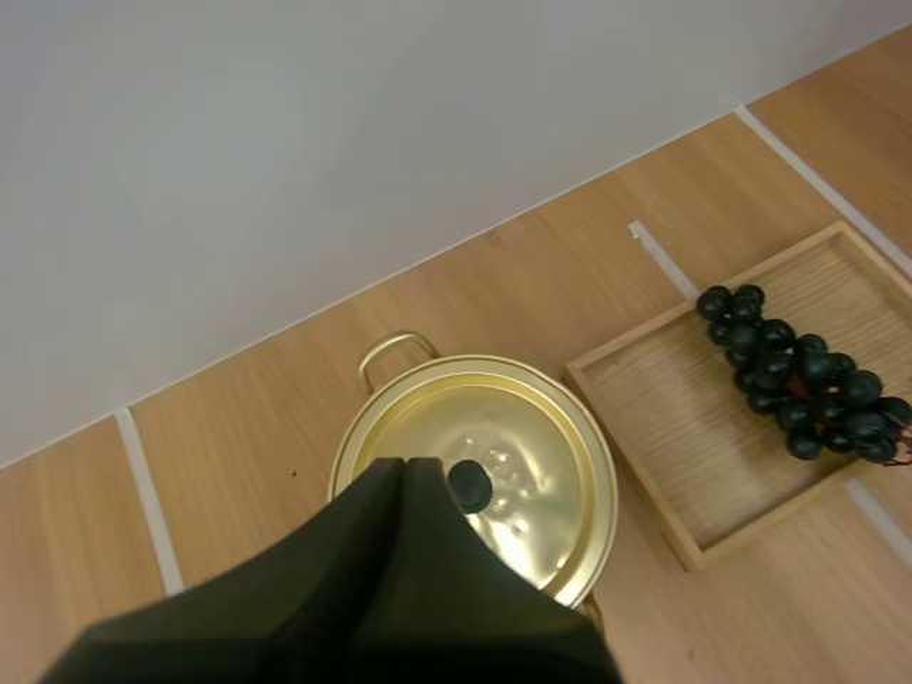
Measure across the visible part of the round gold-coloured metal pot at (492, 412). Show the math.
Real span ≈ 16.6 cm
Edge pixels: (366, 403), (616, 517)
Span in pixels = sqrt((616 - 366)^2 + (517 - 403)^2) = 275 px
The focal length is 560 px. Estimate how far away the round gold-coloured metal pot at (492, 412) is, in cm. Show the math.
Distance from the camera = focal length * real span / span in pixels = 560 * 16.6 / 275 = 33.8 cm
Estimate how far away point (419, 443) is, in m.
0.344
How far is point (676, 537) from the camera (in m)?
0.359
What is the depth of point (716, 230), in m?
0.476
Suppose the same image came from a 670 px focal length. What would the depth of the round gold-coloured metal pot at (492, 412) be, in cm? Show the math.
Distance from the camera = focal length * real span / span in pixels = 670 * 16.6 / 275 = 40.4 cm
